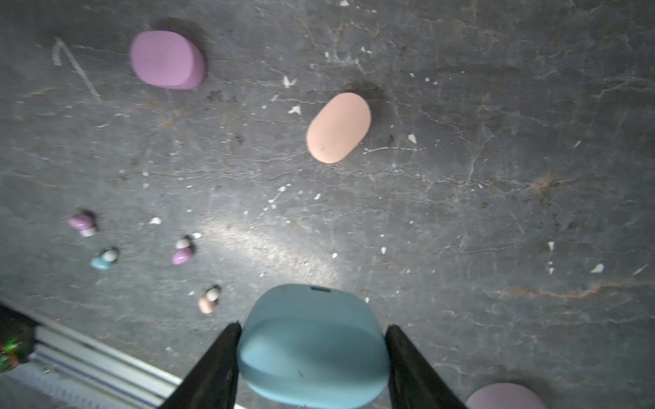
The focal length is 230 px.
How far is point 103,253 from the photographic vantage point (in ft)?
0.920

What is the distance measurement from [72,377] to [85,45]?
0.415m

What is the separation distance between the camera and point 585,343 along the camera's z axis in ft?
0.764

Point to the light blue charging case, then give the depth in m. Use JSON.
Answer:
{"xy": [311, 346], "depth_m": 0.083}

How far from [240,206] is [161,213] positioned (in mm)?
95

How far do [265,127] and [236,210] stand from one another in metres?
0.087

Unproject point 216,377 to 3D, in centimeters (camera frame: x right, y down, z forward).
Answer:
(-3.4, 5.4, 7.8)

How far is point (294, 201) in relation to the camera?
237 mm

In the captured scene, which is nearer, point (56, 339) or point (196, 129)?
point (196, 129)

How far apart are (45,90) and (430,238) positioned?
430 mm

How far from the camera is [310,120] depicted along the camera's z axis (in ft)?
0.715

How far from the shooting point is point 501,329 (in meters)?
0.241

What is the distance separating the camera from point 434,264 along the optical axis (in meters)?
0.234

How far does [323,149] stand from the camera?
0.198m

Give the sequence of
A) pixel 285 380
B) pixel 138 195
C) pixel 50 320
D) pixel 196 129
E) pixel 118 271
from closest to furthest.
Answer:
pixel 285 380, pixel 196 129, pixel 138 195, pixel 118 271, pixel 50 320

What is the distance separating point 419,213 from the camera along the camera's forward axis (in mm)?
225

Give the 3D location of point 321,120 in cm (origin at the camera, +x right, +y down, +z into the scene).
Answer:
(0.5, -6.7, 19.3)

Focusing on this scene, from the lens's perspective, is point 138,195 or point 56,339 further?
point 56,339
